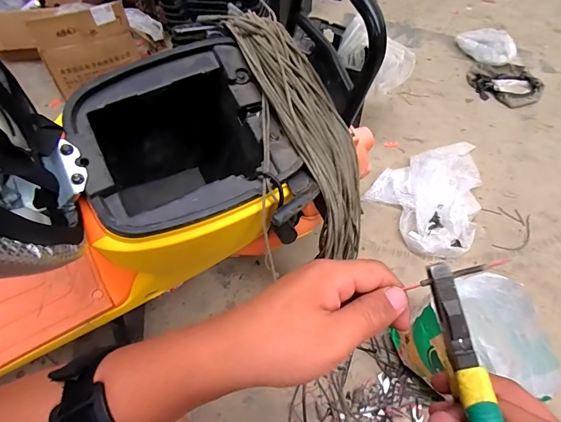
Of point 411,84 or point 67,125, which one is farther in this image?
point 411,84

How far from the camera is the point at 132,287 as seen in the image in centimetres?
67.1

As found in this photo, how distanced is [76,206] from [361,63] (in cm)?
99.7

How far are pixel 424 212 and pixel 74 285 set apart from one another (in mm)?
941

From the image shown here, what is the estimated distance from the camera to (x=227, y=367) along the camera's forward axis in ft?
0.675

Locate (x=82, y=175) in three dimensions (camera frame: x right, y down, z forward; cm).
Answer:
(-23.5, -4.2, 41.8)

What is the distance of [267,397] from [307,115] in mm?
638

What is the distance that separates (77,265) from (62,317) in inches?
3.87

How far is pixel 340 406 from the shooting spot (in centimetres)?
78.1

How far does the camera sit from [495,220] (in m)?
1.096

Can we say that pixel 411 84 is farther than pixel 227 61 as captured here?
Yes

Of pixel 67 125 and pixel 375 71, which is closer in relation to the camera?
pixel 375 71

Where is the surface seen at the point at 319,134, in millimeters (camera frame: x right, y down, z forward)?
(51, -101, 467)

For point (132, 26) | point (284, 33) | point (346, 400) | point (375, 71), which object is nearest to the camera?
point (375, 71)

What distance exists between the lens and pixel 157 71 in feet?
1.653

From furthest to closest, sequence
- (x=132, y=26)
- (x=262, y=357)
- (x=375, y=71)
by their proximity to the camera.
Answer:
(x=132, y=26) → (x=375, y=71) → (x=262, y=357)

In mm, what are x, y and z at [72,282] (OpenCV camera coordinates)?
(-400, 137, 679)

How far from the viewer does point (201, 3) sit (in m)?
1.073

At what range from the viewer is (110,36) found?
136.1 cm

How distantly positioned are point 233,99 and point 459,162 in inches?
37.77

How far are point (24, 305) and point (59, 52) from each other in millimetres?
1065

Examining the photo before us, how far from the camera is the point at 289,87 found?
47.7cm

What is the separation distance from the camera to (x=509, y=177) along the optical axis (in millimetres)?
1205
